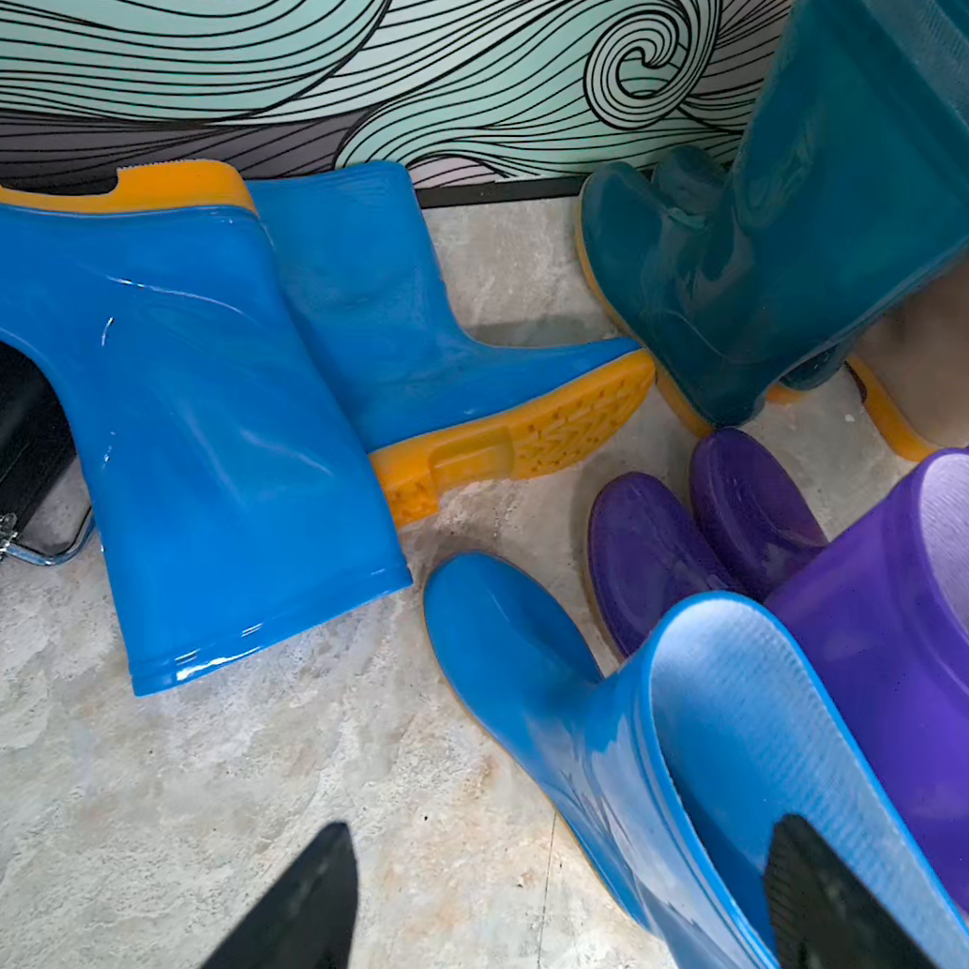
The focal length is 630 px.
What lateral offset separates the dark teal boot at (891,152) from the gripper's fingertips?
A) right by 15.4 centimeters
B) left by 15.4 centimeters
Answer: A
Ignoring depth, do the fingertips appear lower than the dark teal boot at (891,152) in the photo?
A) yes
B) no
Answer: A
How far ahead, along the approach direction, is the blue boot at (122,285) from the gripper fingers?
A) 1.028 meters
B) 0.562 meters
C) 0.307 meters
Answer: C
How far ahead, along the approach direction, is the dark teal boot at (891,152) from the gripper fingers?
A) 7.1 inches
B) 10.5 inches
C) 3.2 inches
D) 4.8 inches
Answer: B
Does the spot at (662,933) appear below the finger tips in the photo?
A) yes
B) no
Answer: A
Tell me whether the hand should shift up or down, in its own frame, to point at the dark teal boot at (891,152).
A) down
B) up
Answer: B
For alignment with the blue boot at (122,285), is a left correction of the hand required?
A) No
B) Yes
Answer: B
